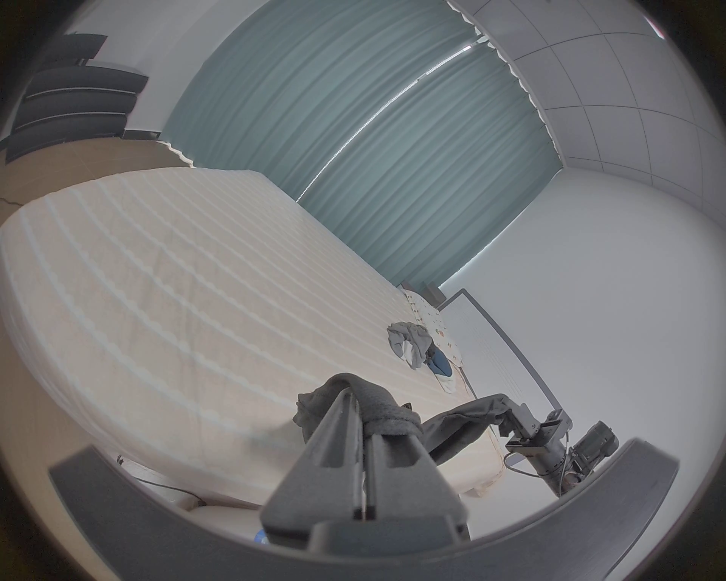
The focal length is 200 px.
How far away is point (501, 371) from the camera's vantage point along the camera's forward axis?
1.11m

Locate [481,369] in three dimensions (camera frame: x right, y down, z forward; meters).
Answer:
(0.864, 0.577, 1.226)

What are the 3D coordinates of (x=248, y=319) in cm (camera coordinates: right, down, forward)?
(-24.3, 6.3, 38.1)

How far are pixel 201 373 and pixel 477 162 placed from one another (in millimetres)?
2253

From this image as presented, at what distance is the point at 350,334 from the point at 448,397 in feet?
2.16

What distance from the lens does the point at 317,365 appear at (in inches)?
17.37

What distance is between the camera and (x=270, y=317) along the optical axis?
43.6cm

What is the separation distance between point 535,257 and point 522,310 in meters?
0.55

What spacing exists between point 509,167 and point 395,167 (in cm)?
122.5

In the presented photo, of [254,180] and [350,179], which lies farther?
[350,179]

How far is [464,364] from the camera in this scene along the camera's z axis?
135.2 cm

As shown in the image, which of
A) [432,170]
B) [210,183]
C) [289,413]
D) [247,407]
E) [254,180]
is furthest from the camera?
[432,170]

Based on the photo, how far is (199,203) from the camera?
1.572 feet

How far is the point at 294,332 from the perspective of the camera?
0.46 meters

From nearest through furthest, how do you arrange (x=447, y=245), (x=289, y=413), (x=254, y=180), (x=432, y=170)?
(x=289, y=413), (x=254, y=180), (x=432, y=170), (x=447, y=245)

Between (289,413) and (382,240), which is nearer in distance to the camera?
(289,413)

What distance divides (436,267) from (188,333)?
2.11m

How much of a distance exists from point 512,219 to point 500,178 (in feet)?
1.64

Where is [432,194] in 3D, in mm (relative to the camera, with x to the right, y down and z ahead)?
(648, -873, 1628)

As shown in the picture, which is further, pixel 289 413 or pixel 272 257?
pixel 272 257

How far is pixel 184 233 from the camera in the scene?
0.37 m

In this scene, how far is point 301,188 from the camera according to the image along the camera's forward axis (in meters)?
1.52

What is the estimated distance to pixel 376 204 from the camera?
1654 mm
